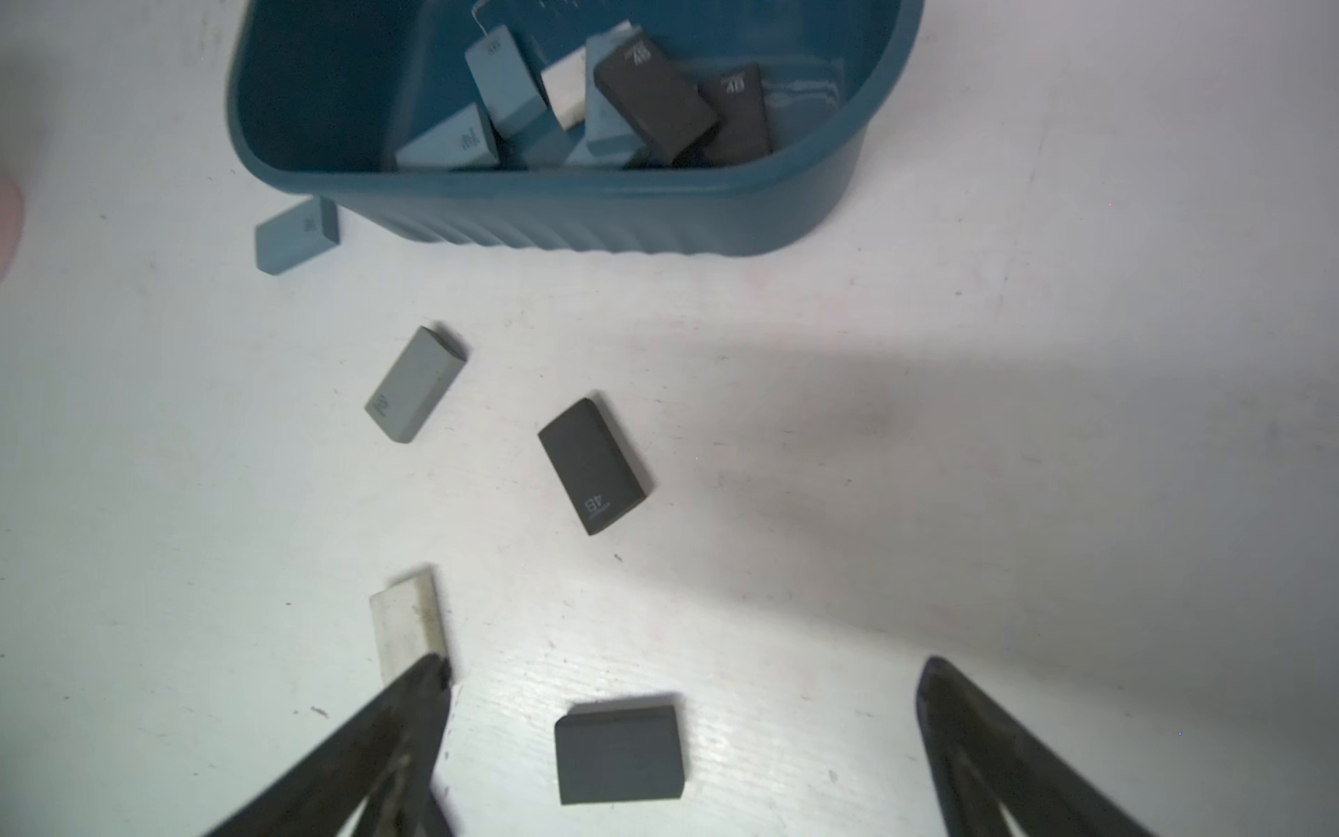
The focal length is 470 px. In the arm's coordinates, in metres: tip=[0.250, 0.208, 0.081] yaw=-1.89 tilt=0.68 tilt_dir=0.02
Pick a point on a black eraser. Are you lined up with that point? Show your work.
Black eraser: pixel (619, 752)
Going straight down, the gripper lands at: (731, 605)
Offset right in the image ≈ -0.038 m
Offset up in the image ≈ -0.046 m
Image right, in the arm's axes = (cos(yaw), sin(yaw)) = (cos(-1.89), sin(-1.89)) = (-0.314, -0.949)
Image up, in the arm's axes = (-sin(yaw), cos(yaw)) = (0.949, -0.314)
Move = offset right * image right + offset up * image up = -0.038 * (-0.314, -0.949) + (-0.046) * (0.949, -0.314) = (-0.032, 0.051) m
New position = tip + move = (0.250, 0.208) + (-0.032, 0.051) = (0.218, 0.259) m
Distance to move = sqrt((-0.032)^2 + 0.051^2) = 0.060 m
Lined up (within 0.02 m)? 0.060 >= 0.02, so no
